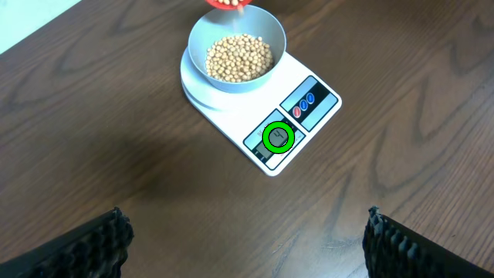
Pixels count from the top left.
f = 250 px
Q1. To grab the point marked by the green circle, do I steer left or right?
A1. right

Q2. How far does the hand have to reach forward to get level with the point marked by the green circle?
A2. 22.9 cm

